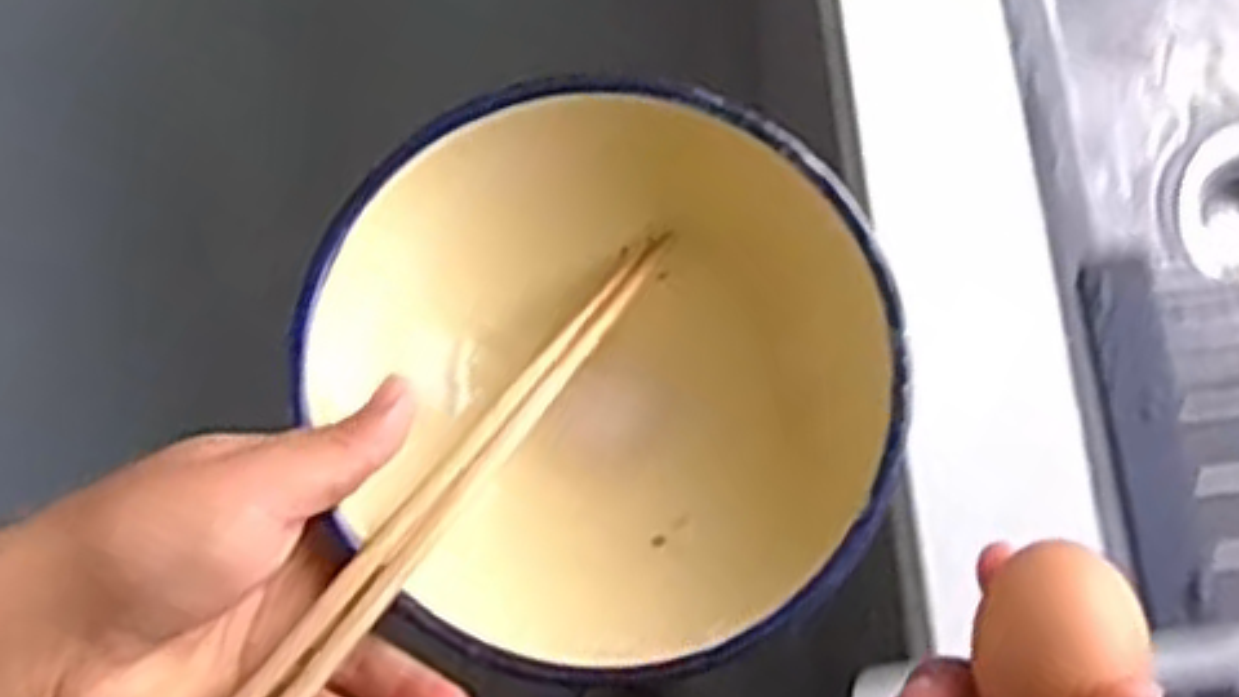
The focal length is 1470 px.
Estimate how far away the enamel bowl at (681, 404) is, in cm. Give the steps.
Edges: (293, 381), (907, 381)
Real span ≈ 18.8 cm
Span in pixels = 907 - 293 = 614 px
Distance = focal length · real span / span in pixels = 1470 · 18.8 / 614 = 45.0 cm
